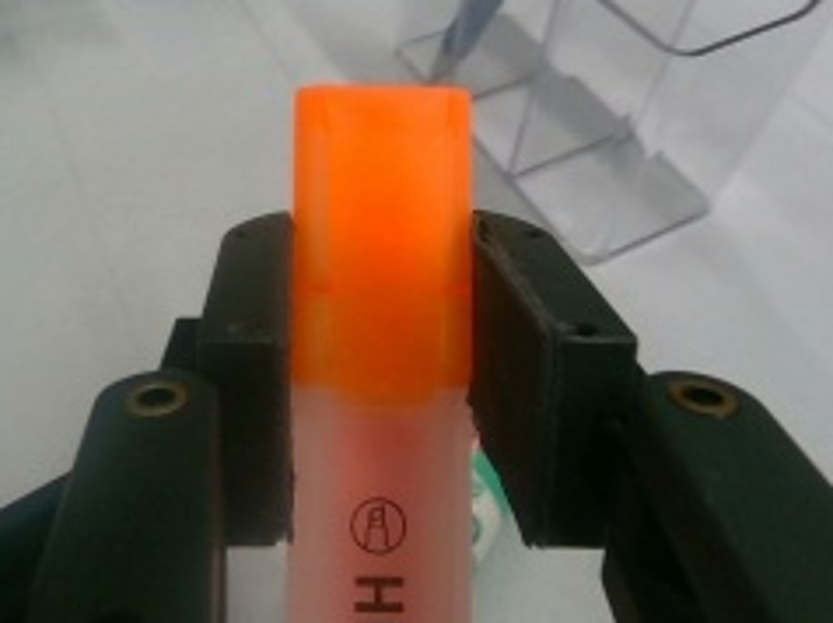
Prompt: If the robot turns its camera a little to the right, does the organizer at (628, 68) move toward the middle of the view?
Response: yes

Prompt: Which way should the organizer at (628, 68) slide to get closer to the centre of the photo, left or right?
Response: left

